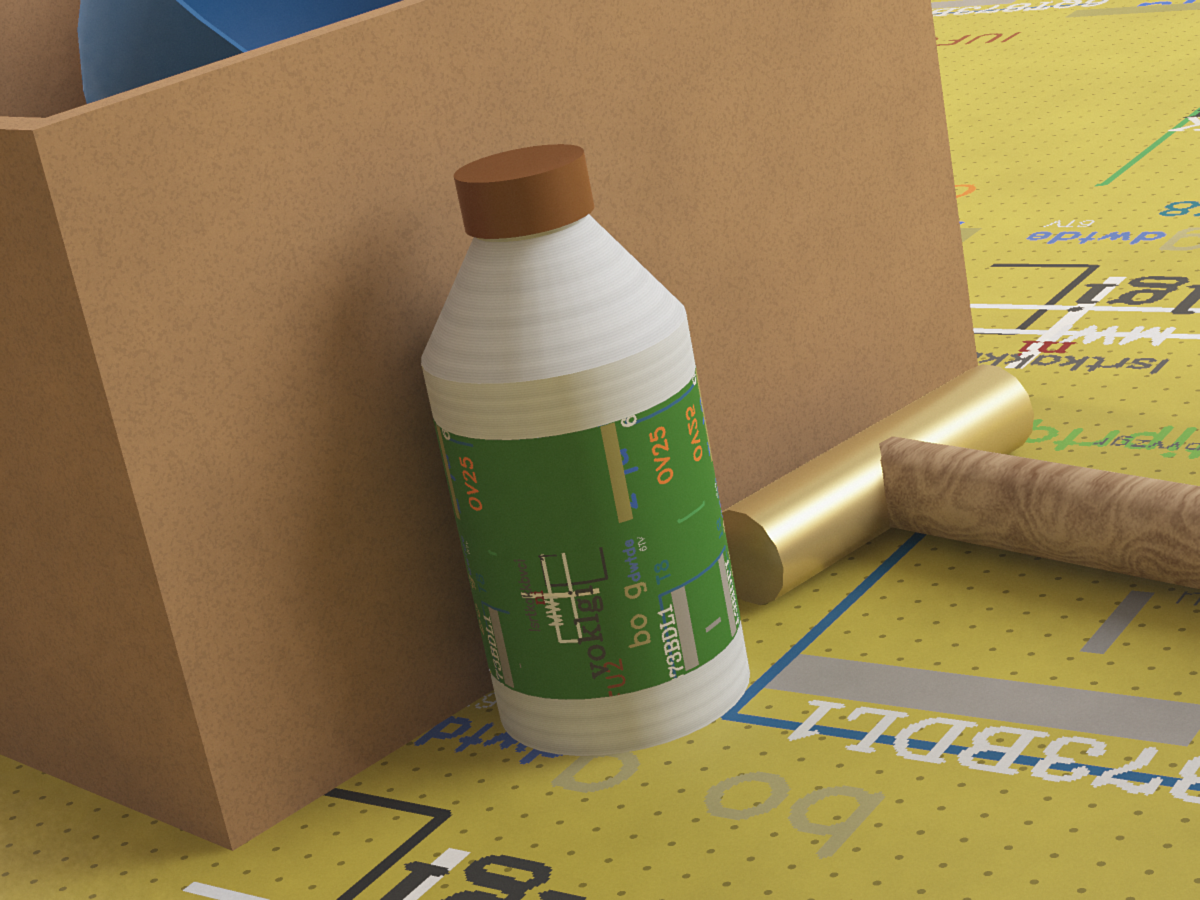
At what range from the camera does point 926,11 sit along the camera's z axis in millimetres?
651

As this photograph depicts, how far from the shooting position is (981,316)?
29.92 inches

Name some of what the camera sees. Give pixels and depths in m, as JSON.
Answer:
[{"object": "hammer", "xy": [960, 497], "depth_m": 0.571}]

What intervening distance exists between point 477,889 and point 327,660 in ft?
0.248

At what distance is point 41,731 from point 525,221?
185 mm

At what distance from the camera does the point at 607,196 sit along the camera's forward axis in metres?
0.566

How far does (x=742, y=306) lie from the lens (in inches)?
23.96

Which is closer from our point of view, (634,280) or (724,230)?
(634,280)

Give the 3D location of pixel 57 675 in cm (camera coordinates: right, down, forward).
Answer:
(-13.1, 5.5, 53.4)

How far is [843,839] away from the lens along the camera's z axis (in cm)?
46.2

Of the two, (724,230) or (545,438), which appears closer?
(545,438)

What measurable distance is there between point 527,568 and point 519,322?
5.7 centimetres

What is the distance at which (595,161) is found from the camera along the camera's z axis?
561mm

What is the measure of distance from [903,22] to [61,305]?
0.939 ft

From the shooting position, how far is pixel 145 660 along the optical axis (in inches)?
19.67

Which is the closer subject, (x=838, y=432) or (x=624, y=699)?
(x=624, y=699)

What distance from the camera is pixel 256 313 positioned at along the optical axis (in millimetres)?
492

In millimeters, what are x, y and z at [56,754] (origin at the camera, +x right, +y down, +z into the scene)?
(-136, 76, 552)
